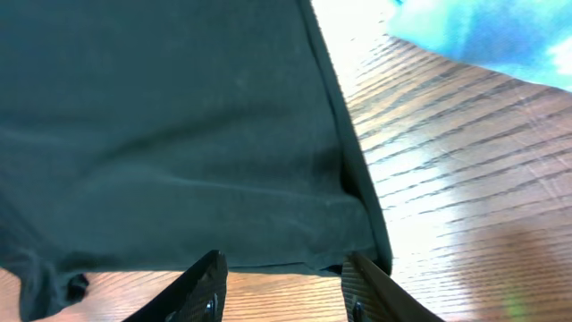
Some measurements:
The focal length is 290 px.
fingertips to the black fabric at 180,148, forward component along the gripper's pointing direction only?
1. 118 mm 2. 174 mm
1
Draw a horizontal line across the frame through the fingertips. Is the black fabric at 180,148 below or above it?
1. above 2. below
1
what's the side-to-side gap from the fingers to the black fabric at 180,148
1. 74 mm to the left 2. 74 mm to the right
1
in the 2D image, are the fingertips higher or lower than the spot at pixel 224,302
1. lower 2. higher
2
